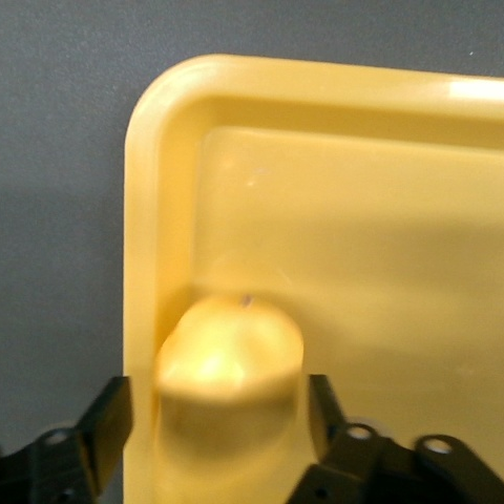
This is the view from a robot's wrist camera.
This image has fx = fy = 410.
1. Estimate how much forward motion is left before the fingertips come level with the tray near (395, 205). Use m.
0.027 m or so.
2. Q: Based on the wrist camera image, which vertical direction must the end effector shift to point directly at the tray near (395, 205)?
Direction: up.
3. In this wrist-cam shot, is the tray near (395, 205) right of the fingers?
yes
